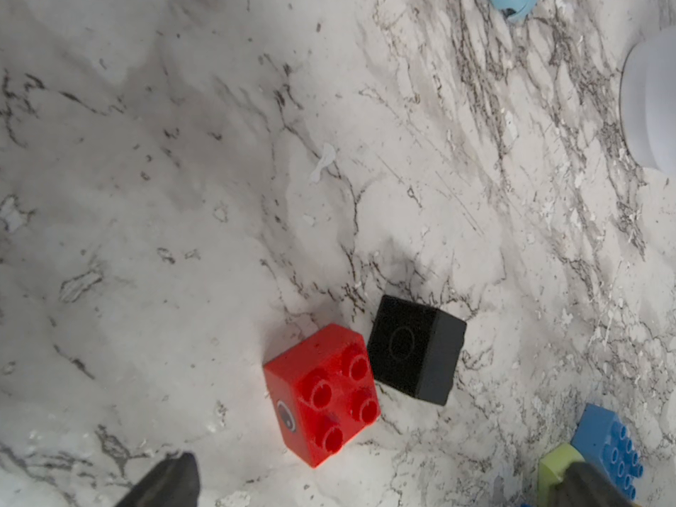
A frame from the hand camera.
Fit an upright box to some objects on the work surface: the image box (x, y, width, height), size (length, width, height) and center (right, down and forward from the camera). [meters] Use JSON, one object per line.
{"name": "red toy block", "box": [264, 324, 116, 144], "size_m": [0.034, 0.032, 0.024], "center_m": [-0.008, 0.043, 0.176]}

